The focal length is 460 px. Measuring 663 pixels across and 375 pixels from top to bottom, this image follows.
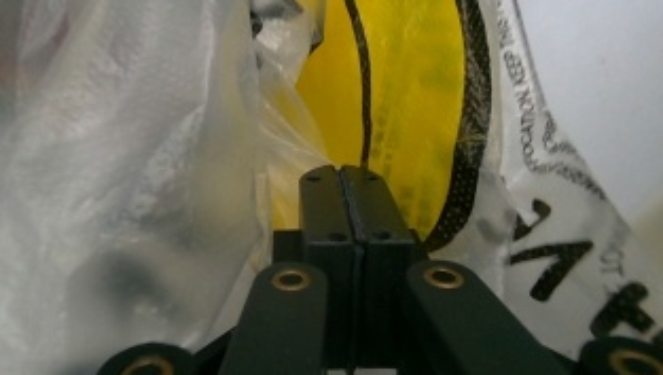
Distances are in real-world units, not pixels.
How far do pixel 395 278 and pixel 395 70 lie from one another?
0.218 ft

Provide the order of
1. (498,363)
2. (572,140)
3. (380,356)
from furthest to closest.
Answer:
1. (572,140)
2. (380,356)
3. (498,363)

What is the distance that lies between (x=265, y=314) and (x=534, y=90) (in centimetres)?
13.0

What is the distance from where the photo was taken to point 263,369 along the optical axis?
55 mm

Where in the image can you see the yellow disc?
[401,77]

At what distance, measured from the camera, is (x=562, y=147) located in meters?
0.143

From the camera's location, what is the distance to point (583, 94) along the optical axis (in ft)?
0.517

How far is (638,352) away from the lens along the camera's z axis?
6.4 centimetres

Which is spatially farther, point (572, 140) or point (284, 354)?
point (572, 140)

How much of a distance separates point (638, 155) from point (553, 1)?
6.7cm

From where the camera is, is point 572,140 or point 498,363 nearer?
point 498,363

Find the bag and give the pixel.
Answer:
(113, 130)

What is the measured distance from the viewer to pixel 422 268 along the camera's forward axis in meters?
0.076

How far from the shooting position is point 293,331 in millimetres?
62

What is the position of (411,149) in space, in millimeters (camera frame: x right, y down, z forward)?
(18, -9, 105)

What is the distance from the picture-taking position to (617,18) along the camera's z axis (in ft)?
0.574

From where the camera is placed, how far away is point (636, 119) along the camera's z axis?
0.155 metres

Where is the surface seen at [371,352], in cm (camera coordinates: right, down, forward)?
(0.7, 2.9, 8.1)
